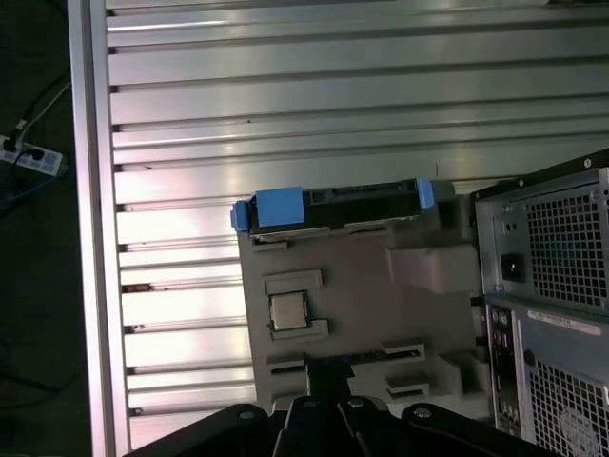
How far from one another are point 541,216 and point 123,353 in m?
0.39

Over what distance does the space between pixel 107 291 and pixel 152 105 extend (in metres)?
0.19

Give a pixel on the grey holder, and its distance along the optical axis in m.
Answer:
(362, 305), 0.364 m

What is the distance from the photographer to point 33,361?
1160mm

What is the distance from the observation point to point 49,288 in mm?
1173

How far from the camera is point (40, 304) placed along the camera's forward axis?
3.836 feet

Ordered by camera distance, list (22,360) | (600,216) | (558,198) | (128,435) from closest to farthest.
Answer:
(600,216)
(558,198)
(128,435)
(22,360)

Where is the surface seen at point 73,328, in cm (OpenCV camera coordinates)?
(-71.6, 30.1, 117.2)

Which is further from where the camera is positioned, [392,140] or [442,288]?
[392,140]

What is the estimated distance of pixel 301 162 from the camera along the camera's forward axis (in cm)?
37.8

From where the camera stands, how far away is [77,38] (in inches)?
14.70

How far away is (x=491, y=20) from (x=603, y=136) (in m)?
0.17

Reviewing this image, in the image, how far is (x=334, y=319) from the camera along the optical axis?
0.36 m

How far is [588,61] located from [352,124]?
0.26 meters

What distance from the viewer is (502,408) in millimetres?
347

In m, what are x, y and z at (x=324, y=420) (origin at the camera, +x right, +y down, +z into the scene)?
(0.006, 0.050, 0.100)

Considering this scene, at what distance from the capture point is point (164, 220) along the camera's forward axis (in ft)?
1.22

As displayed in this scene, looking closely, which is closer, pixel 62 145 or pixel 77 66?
pixel 77 66
